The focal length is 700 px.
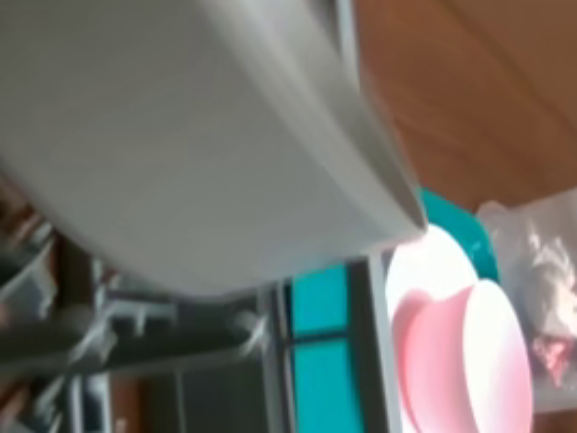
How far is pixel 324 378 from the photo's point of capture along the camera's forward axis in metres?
0.36

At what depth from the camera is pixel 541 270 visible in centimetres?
57.9

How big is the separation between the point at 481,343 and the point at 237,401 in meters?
0.25

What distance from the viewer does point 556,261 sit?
1.862ft

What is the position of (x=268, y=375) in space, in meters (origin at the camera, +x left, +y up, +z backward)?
(0.007, -0.056, -0.243)

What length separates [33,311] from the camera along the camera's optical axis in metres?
0.23

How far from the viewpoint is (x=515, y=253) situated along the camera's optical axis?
1.927ft

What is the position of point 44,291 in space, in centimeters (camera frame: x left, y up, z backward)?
(8.1, -2.6, -23.6)

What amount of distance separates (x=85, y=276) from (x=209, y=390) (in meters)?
0.06

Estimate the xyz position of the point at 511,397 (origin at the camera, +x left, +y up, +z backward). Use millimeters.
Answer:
(-152, -124, -461)

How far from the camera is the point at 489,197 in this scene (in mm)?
661

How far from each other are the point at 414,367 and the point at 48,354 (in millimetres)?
287

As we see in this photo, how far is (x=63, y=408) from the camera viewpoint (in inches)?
8.70

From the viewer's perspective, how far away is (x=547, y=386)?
0.61 meters

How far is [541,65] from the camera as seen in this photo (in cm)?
83.7

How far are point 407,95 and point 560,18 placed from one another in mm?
283

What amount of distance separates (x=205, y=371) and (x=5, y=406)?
7.3cm

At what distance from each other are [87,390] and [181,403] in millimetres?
44
